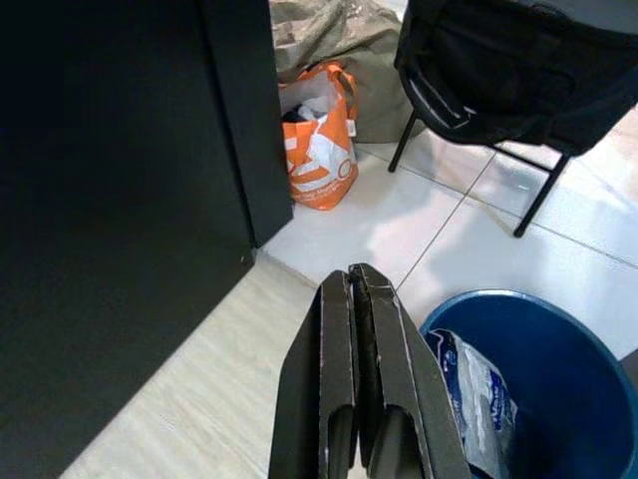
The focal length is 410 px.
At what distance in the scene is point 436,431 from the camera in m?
0.064

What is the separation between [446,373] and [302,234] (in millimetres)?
606

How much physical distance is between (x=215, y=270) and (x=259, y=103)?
374mm

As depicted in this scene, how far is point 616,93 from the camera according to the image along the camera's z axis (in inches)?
26.76

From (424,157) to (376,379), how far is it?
128.3 cm

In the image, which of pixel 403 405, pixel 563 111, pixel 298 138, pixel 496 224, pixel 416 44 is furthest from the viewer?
pixel 496 224

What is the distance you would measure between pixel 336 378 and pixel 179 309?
2.806 feet

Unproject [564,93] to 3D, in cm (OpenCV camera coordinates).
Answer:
(40.4, -24.6, 68.5)

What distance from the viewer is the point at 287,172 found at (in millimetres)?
1013

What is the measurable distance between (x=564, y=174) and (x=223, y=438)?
116.7 cm

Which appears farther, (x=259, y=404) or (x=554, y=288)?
(x=554, y=288)

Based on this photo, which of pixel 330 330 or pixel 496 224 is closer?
pixel 330 330

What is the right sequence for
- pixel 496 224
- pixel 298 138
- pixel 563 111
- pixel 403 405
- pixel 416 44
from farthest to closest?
pixel 496 224 → pixel 298 138 → pixel 416 44 → pixel 563 111 → pixel 403 405

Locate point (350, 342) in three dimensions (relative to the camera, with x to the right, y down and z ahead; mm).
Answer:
(5, 19, 76)

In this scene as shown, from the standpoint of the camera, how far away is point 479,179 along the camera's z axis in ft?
3.997

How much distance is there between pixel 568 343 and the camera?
62.4 cm

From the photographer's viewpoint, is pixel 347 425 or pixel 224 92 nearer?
pixel 347 425

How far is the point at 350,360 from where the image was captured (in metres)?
0.072

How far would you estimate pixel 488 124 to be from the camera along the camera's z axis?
78.3cm

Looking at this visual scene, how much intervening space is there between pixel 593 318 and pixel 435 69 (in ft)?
2.162

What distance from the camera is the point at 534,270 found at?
1.008 meters

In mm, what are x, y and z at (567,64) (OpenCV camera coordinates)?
(390, -281, 653)

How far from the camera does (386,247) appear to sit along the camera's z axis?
3.490ft
